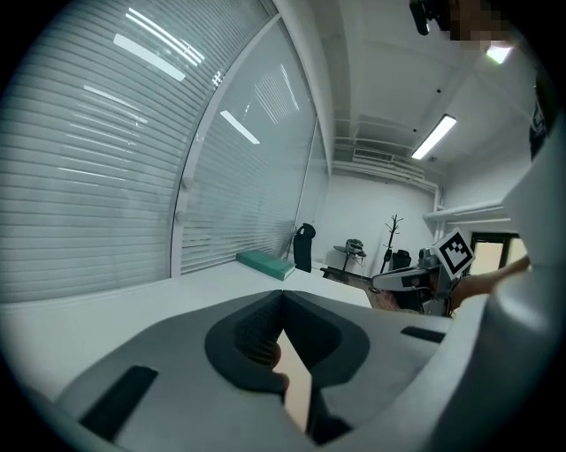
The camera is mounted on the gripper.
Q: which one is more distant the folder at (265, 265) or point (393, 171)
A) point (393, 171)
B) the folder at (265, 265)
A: A
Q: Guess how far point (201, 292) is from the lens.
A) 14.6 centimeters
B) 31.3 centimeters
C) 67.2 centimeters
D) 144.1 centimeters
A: B
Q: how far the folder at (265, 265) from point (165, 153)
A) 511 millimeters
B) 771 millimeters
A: A
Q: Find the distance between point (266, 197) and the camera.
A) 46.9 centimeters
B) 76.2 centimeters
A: B
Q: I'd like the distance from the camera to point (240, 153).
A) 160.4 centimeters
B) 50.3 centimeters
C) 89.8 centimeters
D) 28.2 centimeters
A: B
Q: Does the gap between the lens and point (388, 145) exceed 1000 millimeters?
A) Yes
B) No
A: A
